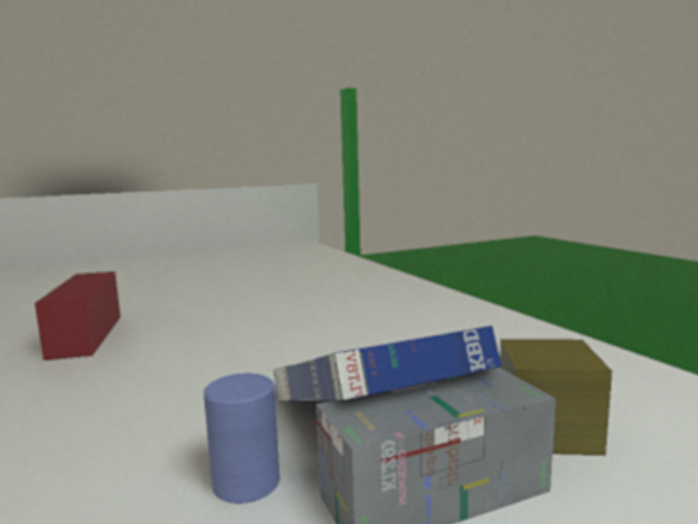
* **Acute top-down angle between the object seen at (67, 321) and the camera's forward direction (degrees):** 12
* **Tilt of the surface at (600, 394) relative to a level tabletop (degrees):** 90
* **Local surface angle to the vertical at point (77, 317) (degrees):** 0
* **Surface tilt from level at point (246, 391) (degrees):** 1
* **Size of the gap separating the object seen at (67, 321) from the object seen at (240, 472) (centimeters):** 20.8
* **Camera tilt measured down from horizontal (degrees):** 11
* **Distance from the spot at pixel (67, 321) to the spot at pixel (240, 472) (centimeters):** 24.3
